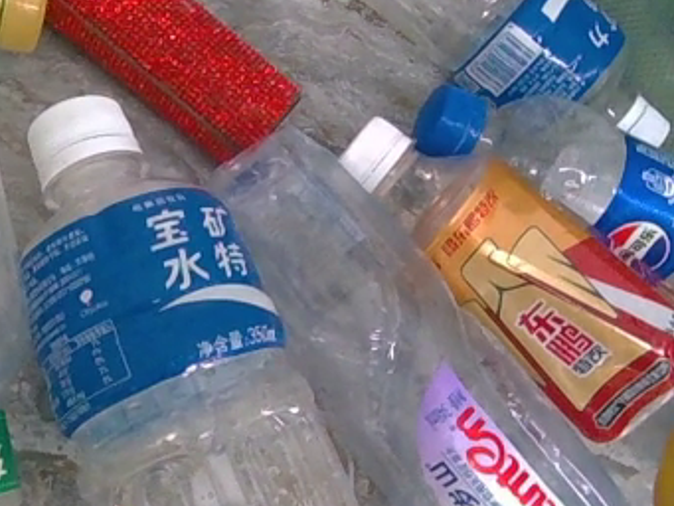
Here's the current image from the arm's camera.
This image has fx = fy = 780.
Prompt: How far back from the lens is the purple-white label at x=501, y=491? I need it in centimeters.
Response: Close to 22.2 centimeters.

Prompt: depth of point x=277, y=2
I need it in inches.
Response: Roughly 13.3 inches.

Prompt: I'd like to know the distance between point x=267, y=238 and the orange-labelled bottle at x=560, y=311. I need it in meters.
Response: 0.098 meters

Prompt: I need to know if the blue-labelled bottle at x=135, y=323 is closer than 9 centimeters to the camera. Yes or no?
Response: No

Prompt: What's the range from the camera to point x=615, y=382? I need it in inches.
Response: I'd say 10.3 inches.

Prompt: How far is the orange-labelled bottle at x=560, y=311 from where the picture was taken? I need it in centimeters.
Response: 25.9 centimeters from the camera.

